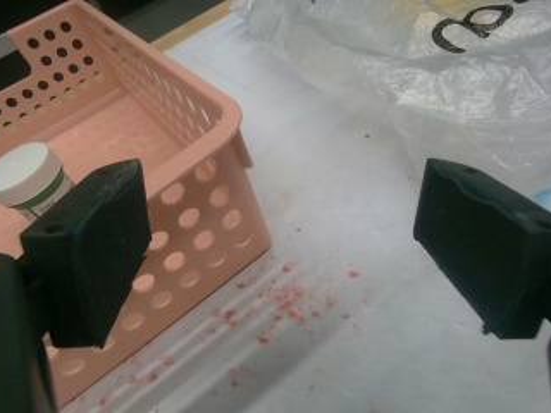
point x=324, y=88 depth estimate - 27.6 centimetres.
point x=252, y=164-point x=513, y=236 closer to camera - Point x=513, y=236.
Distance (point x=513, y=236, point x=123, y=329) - 14.9 centimetres.
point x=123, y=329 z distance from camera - 15.9 centimetres.
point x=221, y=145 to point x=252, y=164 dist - 2.8 centimetres.
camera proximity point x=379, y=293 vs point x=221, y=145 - Point x=221, y=145.
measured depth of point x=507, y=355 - 13.8 centimetres.
